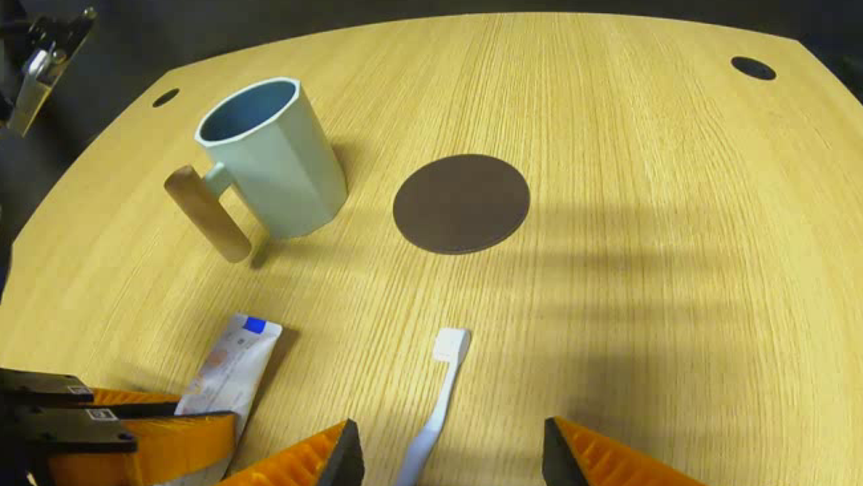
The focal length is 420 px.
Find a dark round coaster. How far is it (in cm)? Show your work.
Location: (460, 203)
Edges: (393, 204), (529, 204)
Span in the image = 529 − 393 = 136 px
Physical span ≈ 7.7 cm
Depth = focal length × physical span ÷ span in the image = 420 × 7.7 ÷ 136 = 23.8 cm
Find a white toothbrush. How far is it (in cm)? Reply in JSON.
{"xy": [454, 336], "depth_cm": 18.4}
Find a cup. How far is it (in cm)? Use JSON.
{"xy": [259, 130], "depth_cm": 18.1}
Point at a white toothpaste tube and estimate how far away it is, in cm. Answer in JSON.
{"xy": [230, 376], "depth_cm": 17.9}
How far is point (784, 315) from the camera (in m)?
0.16
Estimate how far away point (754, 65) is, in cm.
31.1
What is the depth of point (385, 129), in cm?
30.2
